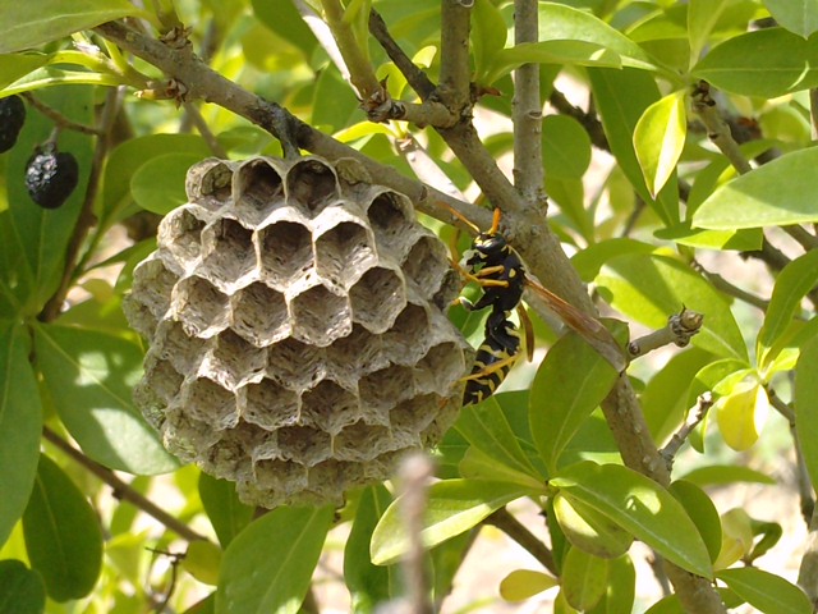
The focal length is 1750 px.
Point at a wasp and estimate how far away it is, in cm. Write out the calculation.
Position in the image: (508, 299)
Opposite edges: (449, 207), (617, 369)
Span in pixels = sqrt((617 - 449)^2 + (369 - 207)^2) = 233 px
Real span ≈ 2.3 cm
Distance from the camera = focal length * real span / span in pixels = 1750 * 2.3 / 233 = 17.3 cm
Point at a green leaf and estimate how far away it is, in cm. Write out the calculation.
Position in the image: (442, 514)
Opposite edges: (371, 546), (529, 489)
Span in pixels = sqrt((529 - 371)^2 + (546 - 489)^2) = 168 px
Real span ≈ 1.6 cm
Distance from the camera = focal length * real span / span in pixels = 1750 * 1.6 / 168 = 16.7 cm
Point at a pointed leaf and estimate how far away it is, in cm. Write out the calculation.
Position in the image: (638, 511)
Opposite edges: (566, 467), (709, 559)
Span in pixels = sqrt((709 - 566)^2 + (559 - 467)^2) = 170 px
Real span ≈ 1.5 cm
Distance from the camera = focal length * real span / span in pixels = 1750 * 1.5 / 170 = 15.4 cm
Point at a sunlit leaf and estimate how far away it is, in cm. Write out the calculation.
Position in the image: (61, 535)
Opposite edges: (44, 456), (76, 598)
Span in pixels = sqrt((76 - 44)^2 + (598 - 456)^2) = 146 px
Real span ≈ 1.8 cm
Distance from the camera = focal length * real span / span in pixels = 1750 * 1.8 / 146 = 21.6 cm
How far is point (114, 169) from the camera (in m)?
0.21
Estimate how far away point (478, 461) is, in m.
0.17
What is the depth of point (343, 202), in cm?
15.7
